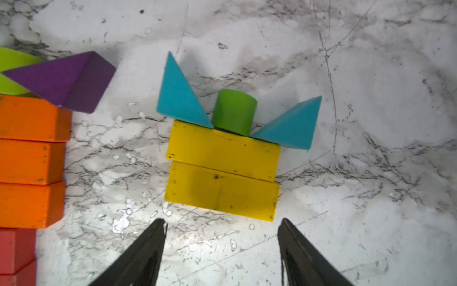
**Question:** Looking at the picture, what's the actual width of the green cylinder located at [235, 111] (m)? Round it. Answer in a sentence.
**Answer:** Side to side, the width of the green cylinder located at [235, 111] is about 0.03 m.

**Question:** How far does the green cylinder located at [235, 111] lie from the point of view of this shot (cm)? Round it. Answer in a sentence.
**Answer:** Seen from the camera, the green cylinder located at [235, 111] lies at a depth of 13 cm.

